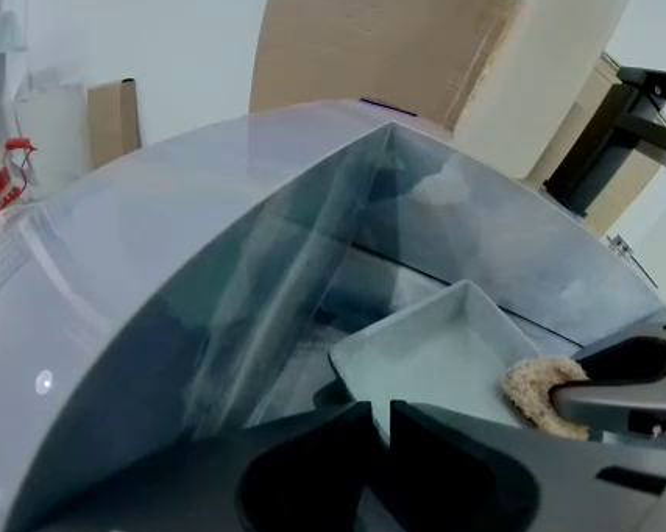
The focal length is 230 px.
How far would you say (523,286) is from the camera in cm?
20.6

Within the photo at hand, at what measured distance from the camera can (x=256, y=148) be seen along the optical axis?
0.237 ft

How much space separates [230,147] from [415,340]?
17.0 cm

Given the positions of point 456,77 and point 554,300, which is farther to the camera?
point 456,77

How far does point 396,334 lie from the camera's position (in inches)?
6.00

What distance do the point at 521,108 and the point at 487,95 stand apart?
27 mm

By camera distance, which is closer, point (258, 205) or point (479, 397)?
point (258, 205)

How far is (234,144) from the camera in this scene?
0.238ft

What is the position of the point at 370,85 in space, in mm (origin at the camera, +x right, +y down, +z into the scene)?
(41, -242, 274)

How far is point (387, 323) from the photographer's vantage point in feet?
0.47

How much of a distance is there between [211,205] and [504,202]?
0.21m

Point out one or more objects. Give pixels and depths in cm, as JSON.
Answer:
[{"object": "scrubber", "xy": [540, 389], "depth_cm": 11.3}]

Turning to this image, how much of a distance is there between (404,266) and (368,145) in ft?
0.51

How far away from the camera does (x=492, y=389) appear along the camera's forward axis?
0.507ft

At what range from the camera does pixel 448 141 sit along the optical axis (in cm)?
17.5

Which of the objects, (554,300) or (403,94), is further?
(403,94)

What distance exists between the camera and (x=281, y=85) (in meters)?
0.32

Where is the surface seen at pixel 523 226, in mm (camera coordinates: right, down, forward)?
(171, -40, 172)
